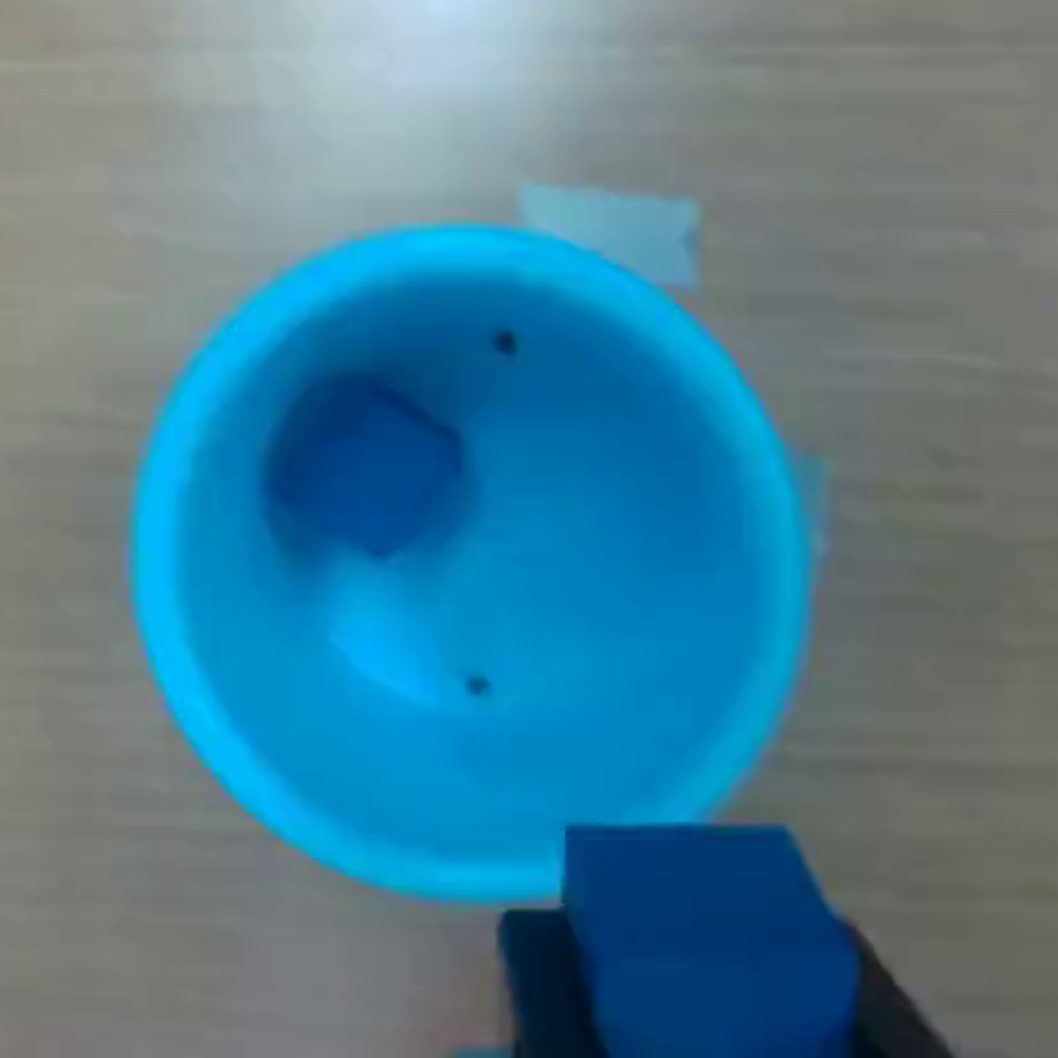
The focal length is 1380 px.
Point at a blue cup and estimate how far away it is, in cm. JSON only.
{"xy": [471, 559], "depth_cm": 27.4}
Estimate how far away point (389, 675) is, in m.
0.277
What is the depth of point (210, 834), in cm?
29.5
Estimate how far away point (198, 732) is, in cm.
21.7
